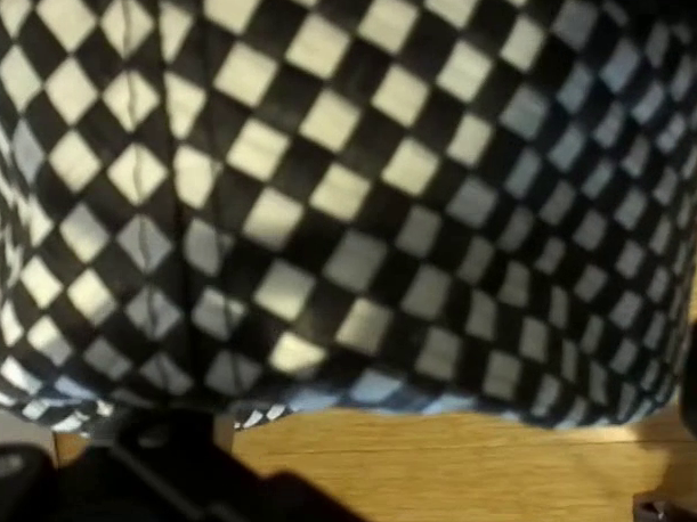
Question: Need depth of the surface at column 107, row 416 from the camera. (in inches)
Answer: 4.5 inches or so.

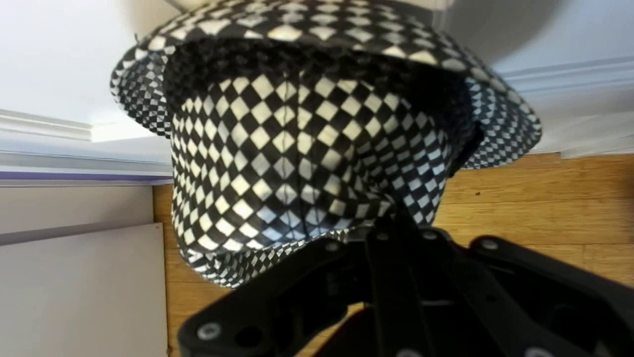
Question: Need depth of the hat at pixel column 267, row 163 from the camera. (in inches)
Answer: 5.3 inches or so.

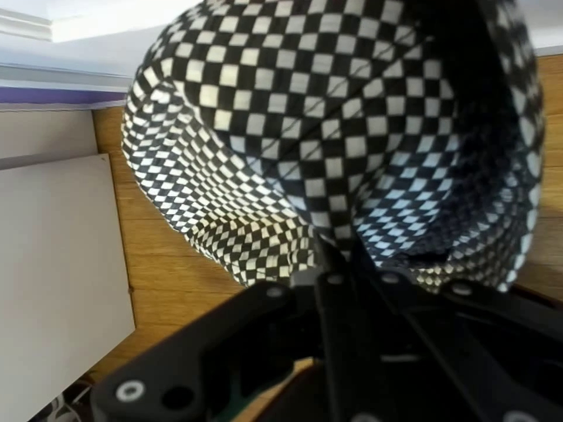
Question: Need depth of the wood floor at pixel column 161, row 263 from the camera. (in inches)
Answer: 61.7 inches or so.

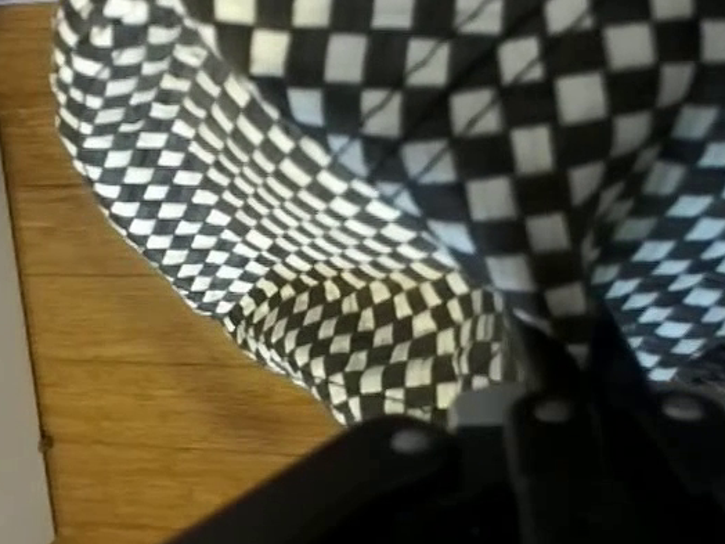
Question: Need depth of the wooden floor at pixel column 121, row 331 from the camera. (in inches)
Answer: 61.6 inches or so.

